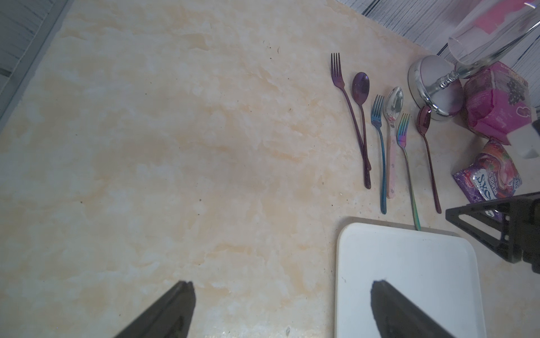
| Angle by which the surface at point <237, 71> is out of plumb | 90 degrees |
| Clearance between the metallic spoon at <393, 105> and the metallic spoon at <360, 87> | 0.04 m |
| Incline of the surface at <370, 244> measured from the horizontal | 1 degree |
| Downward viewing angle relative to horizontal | 69 degrees |
